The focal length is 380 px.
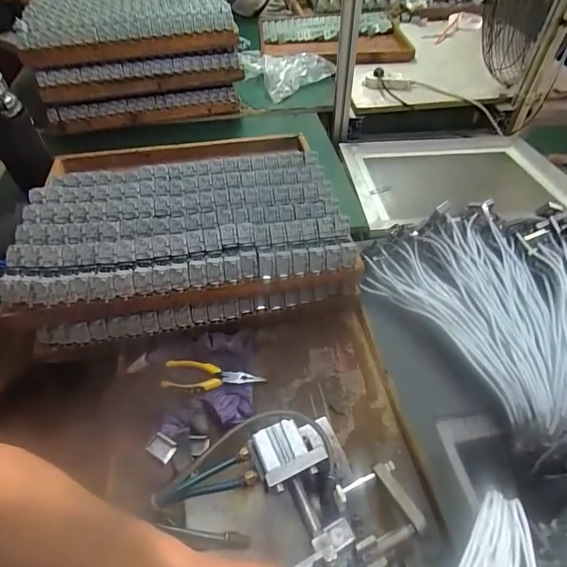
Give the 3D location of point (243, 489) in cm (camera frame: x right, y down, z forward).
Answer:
(-4.4, 22.5, 42.2)

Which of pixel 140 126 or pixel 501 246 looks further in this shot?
pixel 140 126

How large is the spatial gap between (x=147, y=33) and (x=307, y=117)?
449mm

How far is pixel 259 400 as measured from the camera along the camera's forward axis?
55.2 centimetres

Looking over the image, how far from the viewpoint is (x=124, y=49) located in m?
0.894

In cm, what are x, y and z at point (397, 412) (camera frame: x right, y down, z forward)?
(16.2, 18.2, 54.2)

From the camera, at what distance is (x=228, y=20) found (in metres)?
0.932

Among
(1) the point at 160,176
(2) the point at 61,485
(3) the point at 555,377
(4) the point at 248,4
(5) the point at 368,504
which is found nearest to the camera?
(2) the point at 61,485

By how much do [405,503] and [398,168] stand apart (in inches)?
35.97

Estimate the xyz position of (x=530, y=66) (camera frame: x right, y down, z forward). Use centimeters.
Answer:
(69.0, -60.6, 106.1)

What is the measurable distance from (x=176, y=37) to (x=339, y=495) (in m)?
1.003

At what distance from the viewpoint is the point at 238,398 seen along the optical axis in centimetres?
54.6

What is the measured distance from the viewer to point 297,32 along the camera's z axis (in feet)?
4.459

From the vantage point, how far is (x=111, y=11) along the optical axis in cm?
96.0

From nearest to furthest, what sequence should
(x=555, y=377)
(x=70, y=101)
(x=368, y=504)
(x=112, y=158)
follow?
(x=368, y=504)
(x=555, y=377)
(x=112, y=158)
(x=70, y=101)

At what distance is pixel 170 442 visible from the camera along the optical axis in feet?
1.639

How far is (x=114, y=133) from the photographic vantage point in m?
1.038

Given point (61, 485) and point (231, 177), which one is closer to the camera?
point (61, 485)

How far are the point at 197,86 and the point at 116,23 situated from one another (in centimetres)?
22.0

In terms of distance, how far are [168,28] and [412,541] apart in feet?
3.677

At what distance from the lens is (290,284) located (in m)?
0.560

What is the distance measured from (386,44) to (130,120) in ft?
2.957
